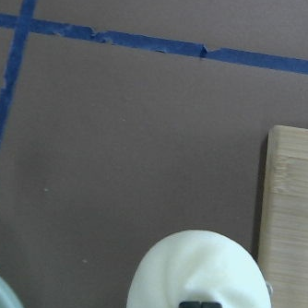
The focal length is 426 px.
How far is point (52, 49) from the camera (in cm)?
29.7
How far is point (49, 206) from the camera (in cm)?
27.3
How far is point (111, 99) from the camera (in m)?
0.288
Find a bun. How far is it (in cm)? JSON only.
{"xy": [191, 273], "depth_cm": 17.5}
